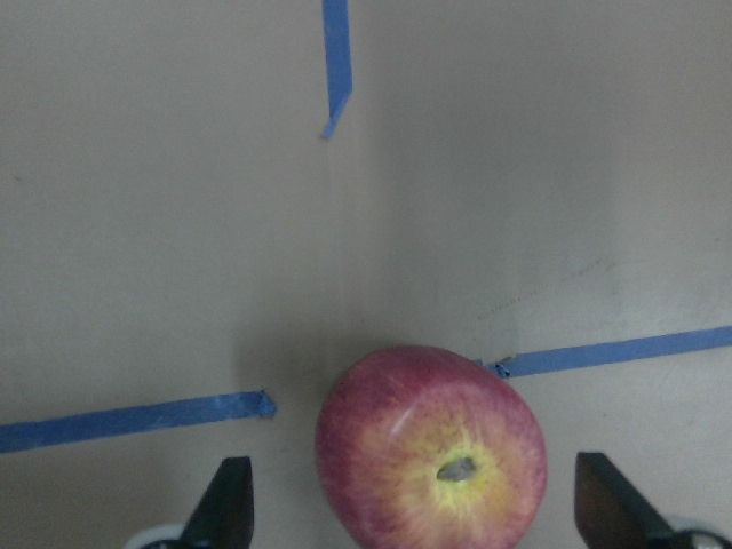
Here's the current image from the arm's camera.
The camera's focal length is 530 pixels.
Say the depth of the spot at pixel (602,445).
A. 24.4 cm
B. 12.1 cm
A. 24.4 cm
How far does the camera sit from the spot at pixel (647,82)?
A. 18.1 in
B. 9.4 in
B. 9.4 in
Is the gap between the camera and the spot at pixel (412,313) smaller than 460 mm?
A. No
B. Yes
B. Yes
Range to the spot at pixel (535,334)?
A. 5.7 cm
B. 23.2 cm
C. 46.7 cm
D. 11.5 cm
B. 23.2 cm
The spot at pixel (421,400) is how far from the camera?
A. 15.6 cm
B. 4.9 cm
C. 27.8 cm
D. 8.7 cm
A. 15.6 cm
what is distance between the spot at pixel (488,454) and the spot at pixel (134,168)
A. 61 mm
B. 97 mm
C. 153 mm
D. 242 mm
C. 153 mm
